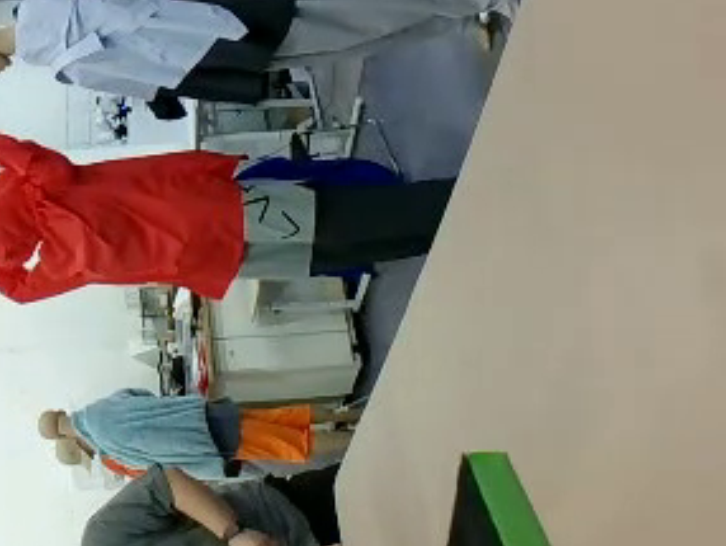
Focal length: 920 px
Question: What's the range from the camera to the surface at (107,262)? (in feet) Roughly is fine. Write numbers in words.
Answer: nine feet

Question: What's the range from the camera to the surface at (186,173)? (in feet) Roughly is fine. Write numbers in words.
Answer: nine feet

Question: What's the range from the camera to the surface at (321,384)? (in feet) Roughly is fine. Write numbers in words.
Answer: sixteen feet

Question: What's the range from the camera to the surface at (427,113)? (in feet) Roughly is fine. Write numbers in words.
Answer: eleven feet

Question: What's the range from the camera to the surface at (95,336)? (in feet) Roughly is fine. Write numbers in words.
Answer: twenty-one feet

